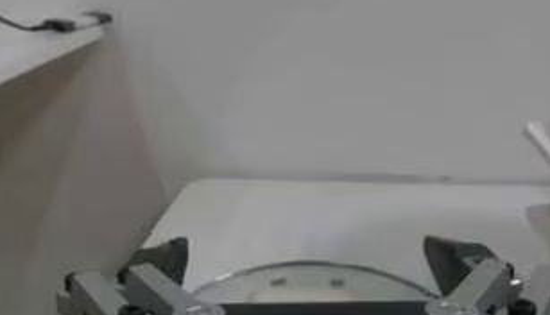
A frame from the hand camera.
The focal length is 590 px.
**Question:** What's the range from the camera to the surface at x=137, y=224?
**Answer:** Around 865 millimeters.

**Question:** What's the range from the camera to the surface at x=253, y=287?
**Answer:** Around 555 millimeters.

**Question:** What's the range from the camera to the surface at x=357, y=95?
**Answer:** Around 727 millimeters.

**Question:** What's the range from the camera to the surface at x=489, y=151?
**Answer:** Around 716 millimeters.

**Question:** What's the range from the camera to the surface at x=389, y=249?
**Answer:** Around 612 millimeters.

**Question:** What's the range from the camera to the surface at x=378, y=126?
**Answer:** Around 735 millimeters.

